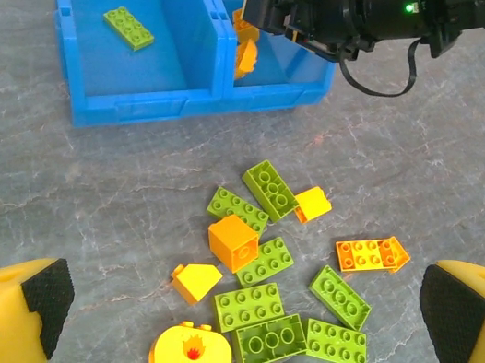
### Which would a vertical shutter slit moving right-to-left across the frame expose first, the small green brick at x=275, y=259 or the lime green lego at x=123, y=22?
the small green brick

### If this photo were mirrored by mistake, on which side of the small green brick at x=275, y=259 would the lime green lego at x=123, y=22 appear, right or left?
right

